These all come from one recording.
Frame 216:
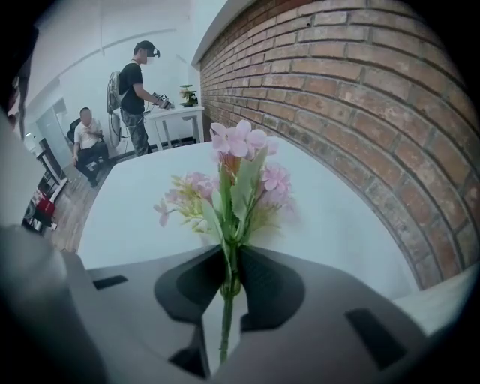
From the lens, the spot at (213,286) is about 3.2 inches away.
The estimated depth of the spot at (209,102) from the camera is 45.9 inches.
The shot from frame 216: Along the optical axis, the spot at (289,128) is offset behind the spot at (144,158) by 3.1 inches.
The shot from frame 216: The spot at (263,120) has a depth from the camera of 19.0 inches.
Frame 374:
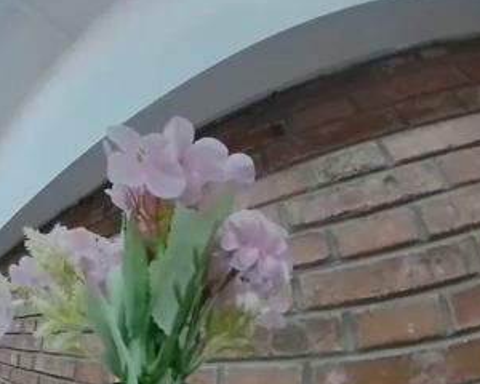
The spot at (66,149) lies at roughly 20.9 inches from the camera.
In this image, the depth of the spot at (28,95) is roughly 64.4 inches.
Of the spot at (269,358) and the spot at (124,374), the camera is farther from the spot at (269,358).
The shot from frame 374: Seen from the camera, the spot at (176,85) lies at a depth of 16.6 inches.
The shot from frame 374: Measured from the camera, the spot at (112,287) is 3.1 inches away.
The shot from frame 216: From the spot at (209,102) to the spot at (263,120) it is 43.8 inches.
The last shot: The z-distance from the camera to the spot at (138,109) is 17.4 inches.
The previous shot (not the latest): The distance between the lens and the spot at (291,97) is 12.0 inches.
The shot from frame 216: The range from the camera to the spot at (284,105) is 13.6 inches.
